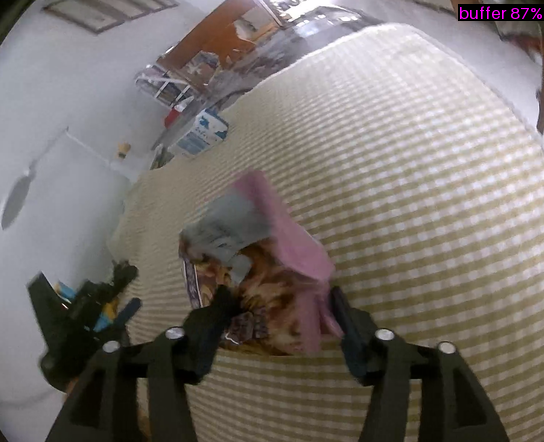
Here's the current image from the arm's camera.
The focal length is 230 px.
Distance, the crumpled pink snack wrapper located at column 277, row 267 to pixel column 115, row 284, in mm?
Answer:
188
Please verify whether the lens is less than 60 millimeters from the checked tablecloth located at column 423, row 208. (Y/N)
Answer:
N.
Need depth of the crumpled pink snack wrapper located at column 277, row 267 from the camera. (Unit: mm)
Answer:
100
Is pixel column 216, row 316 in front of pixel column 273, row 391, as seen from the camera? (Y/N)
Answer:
Y.
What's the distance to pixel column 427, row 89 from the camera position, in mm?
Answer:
133
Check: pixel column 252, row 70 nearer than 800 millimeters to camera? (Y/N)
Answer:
Y.
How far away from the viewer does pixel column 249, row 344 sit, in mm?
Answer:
103
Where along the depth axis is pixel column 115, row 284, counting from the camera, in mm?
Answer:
183
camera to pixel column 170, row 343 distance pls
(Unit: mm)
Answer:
66
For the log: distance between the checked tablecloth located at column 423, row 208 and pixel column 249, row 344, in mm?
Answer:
127
